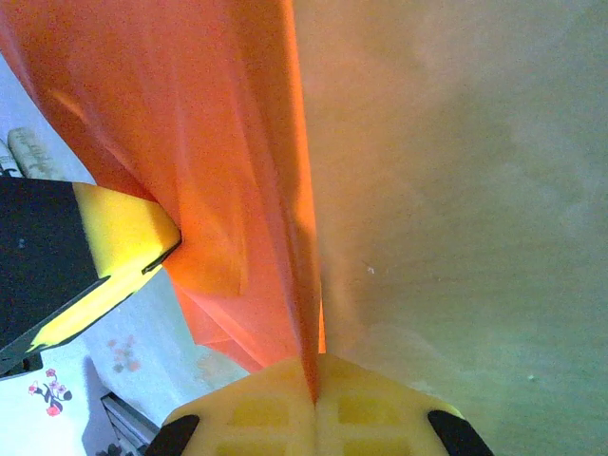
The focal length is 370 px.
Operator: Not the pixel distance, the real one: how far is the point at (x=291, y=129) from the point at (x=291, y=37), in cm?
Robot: About 2.1 centimeters.
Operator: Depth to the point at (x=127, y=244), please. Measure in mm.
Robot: About 130 millimeters.
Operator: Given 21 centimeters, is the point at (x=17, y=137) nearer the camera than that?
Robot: No.
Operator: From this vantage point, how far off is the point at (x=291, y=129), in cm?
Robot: About 9.1 centimeters.
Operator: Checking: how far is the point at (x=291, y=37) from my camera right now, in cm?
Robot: About 8.1 centimeters.
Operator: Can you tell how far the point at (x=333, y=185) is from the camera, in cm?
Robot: About 8.6 centimeters.
